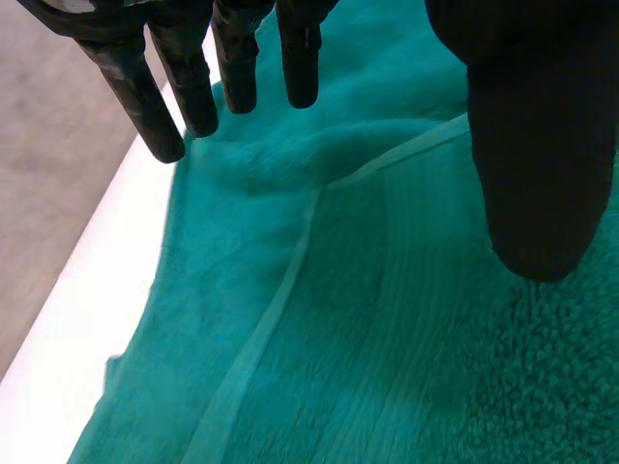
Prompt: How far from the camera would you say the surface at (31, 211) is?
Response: Approx. 21.4 inches

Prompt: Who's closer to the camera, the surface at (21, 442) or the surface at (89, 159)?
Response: The surface at (21, 442)

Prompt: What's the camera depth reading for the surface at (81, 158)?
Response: Approx. 23.5 inches

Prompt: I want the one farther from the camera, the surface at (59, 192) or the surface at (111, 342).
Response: The surface at (59, 192)

